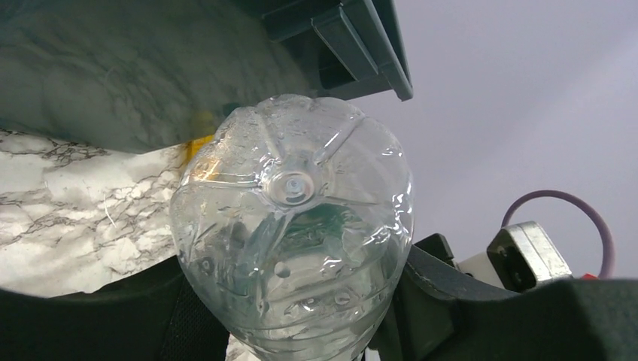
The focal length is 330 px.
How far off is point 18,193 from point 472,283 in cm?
38.5

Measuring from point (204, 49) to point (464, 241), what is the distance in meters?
0.77

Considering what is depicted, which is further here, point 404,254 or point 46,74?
point 46,74

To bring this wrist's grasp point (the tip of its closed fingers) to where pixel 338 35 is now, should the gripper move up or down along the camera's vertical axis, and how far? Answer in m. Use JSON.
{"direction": "up", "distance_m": 0.101}

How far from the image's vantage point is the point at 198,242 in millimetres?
85

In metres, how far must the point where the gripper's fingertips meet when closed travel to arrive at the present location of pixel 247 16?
0.12

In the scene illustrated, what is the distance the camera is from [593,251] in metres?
0.70

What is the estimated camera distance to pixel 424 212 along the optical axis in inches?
32.91

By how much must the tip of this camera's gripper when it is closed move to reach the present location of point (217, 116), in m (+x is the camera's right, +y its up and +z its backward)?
(-0.096, 0.085, -0.170)

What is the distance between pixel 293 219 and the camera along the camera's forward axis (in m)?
0.08

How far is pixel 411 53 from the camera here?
819 mm

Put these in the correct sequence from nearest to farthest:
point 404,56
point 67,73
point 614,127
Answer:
point 67,73, point 404,56, point 614,127

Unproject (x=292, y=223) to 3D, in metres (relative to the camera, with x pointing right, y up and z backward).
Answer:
(-0.007, -0.010, -0.082)

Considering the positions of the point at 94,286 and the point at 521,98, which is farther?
the point at 521,98

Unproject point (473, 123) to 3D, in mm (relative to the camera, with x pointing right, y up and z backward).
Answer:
(362, 146, -775)

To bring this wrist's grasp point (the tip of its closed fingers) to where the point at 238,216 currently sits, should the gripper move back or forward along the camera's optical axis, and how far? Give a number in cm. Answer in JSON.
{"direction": "back", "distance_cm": 6.5}

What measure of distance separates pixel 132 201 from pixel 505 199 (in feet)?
2.48

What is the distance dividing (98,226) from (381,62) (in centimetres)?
34.1

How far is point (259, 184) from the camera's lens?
88 mm

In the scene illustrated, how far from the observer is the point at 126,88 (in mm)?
245

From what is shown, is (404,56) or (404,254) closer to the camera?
(404,254)

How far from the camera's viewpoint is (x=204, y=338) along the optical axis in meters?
0.09

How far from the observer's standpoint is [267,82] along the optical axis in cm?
25.7

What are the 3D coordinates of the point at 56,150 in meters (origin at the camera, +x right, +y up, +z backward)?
(-0.274, 0.035, -0.333)

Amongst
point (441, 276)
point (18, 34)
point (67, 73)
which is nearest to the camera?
point (441, 276)

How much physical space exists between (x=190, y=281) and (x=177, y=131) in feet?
0.98

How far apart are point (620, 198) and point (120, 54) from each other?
0.89 metres
